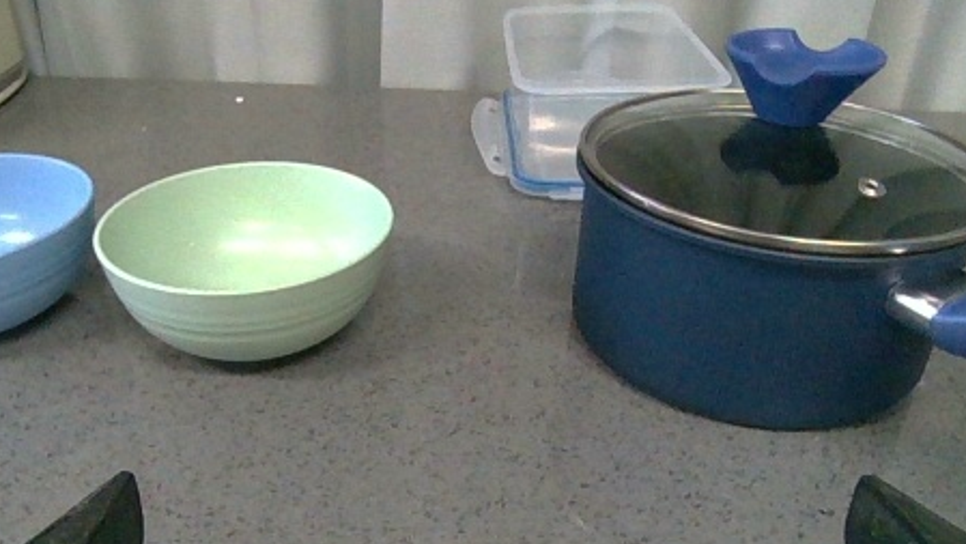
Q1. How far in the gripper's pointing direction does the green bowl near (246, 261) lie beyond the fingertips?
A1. 31.8 centimeters

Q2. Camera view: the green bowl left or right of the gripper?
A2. left

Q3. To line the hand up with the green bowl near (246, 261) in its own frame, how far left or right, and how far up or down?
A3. 9.2 centimeters left; 13.2 centimeters down

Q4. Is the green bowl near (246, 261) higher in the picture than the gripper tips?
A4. yes

